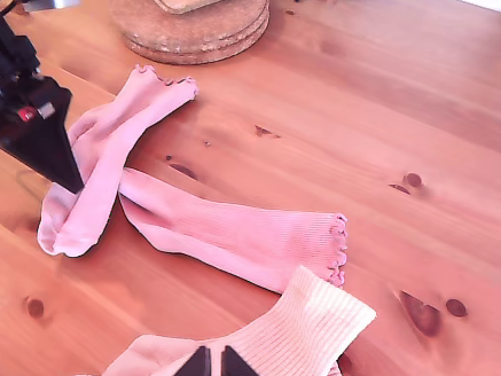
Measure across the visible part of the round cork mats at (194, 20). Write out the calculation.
Actual size ≈ 17.0 cm
Endpoints: (115, 20), (267, 20)
Size in the image = 267 - 115 = 152 px
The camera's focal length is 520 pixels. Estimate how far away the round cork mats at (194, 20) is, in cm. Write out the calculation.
Depth = focal length × actual size / size in the image = 520 × 17.0 / 152 = 58.2 cm
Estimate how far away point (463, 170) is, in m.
0.46
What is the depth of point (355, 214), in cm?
43.5
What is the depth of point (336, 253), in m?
0.41
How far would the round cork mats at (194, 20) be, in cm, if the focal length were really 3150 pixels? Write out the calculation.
Depth = focal length × actual size / size in the image = 3150 × 17.0 / 152 = 352.3 cm
